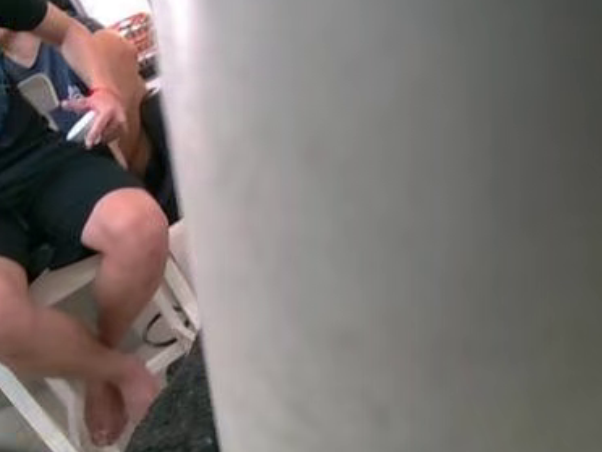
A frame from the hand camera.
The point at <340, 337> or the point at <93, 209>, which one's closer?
The point at <340, 337>
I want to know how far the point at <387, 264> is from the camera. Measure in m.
Approx. 0.05 m
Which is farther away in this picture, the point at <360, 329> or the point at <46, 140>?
The point at <46, 140>
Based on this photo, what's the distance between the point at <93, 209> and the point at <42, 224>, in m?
Approx. 0.11 m
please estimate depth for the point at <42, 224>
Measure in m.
Approx. 1.13 m
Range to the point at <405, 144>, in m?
Approx. 0.05 m
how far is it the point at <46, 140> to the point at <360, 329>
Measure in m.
Approx. 1.23 m
